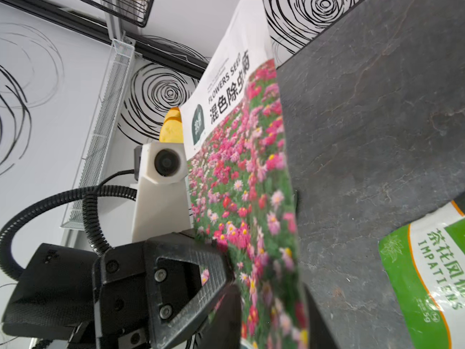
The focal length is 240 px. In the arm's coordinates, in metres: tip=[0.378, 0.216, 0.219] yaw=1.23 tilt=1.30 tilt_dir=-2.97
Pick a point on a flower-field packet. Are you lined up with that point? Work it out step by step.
Flower-field packet: pixel (233, 127)
Going straight down, the gripper lands at: (271, 294)
Gap right in the picture ≈ -0.005 m
Gap up in the picture ≈ 0.074 m
Picture right, in the arm's axes = (cos(yaw), sin(yaw)) = (cos(1.23), sin(1.23)) = (0.334, 0.942)
Picture up, in the arm's axes = (-sin(yaw), cos(yaw)) = (-0.942, 0.334)
Move = gap right * picture right + gap up * picture up = -0.005 * (0.334, 0.942) + 0.074 * (-0.942, 0.334) = (-0.071, 0.020) m
Target = tip + move = (0.378, 0.216) + (-0.071, 0.020) = (0.307, 0.236) m
Length of the move = sqrt((-0.071)^2 + 0.020^2) = 0.074 m
Lined up (within 0.02 m)? 0.074 >= 0.02, so no
